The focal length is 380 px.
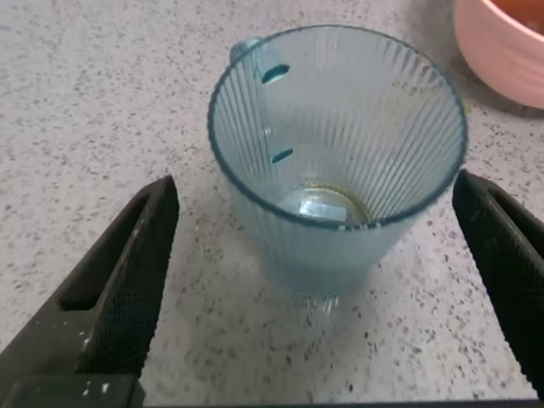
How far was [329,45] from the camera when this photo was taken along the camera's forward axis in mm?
143

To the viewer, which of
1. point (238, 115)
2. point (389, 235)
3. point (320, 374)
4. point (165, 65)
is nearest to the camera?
point (389, 235)

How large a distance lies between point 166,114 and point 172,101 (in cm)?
1.2

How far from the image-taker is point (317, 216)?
0.222 m

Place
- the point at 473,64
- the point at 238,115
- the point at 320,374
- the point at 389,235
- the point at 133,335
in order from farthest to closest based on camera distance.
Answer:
1. the point at 473,64
2. the point at 320,374
3. the point at 238,115
4. the point at 389,235
5. the point at 133,335

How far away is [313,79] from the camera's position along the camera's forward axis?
0.156m

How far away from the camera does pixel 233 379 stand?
0.601ft

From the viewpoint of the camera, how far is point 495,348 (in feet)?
0.605

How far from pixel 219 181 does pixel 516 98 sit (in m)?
0.195

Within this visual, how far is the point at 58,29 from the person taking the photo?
31.1 cm

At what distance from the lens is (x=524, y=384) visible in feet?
0.578

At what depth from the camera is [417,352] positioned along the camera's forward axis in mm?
185

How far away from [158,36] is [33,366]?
11.48 inches

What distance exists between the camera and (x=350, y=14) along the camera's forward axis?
1.010 feet

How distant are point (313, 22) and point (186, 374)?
27.2cm

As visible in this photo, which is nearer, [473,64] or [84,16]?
[473,64]

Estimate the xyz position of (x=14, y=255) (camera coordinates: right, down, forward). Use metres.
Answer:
(-0.147, 0.029, 0.219)

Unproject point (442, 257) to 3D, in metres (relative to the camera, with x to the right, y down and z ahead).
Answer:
(0.096, 0.030, 0.207)

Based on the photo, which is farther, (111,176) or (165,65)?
(165,65)

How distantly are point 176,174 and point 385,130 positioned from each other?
5.34 inches

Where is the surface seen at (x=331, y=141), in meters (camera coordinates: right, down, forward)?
(0.031, -0.032, 0.190)

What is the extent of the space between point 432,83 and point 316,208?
0.359 ft
